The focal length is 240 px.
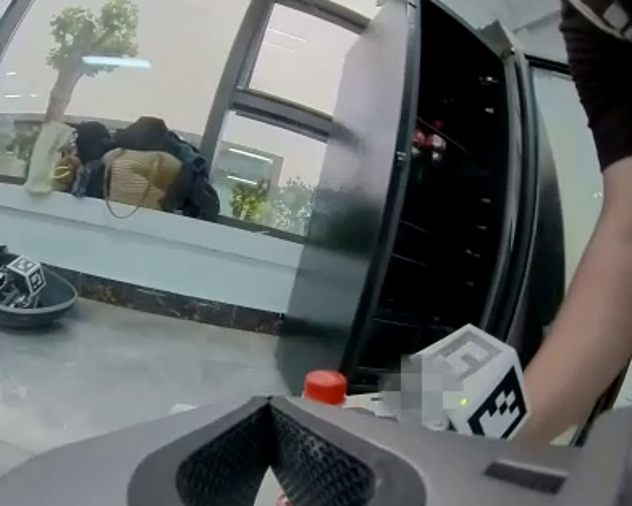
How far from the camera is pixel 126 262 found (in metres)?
0.717

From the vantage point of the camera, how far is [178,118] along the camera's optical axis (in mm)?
1016

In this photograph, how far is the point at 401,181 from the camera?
41.1 cm

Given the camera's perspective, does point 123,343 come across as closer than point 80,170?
Yes

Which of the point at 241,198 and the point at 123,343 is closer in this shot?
the point at 123,343

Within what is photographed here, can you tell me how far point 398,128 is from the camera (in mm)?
420

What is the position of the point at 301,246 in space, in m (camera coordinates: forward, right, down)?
(0.949, -0.055, -0.026)

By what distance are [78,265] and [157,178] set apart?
45.4 cm

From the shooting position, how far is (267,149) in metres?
1.192

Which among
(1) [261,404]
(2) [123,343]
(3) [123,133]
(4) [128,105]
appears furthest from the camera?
(4) [128,105]

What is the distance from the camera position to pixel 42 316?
0.350 m

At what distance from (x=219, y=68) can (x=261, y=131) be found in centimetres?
40.7

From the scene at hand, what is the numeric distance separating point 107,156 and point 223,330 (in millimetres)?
801

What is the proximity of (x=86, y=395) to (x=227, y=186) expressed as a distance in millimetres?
1033

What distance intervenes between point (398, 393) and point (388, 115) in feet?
1.535

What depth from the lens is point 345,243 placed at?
0.508 metres

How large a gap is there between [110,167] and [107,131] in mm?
248

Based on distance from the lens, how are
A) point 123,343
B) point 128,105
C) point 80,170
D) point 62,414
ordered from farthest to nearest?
point 128,105
point 80,170
point 123,343
point 62,414

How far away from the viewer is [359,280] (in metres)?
0.433

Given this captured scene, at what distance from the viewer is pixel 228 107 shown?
1048 mm

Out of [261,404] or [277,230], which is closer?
[261,404]

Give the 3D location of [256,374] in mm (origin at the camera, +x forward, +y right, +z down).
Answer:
(611, -159, 338)

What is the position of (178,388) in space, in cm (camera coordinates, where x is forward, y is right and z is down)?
(43.0, -29.6, 29.9)
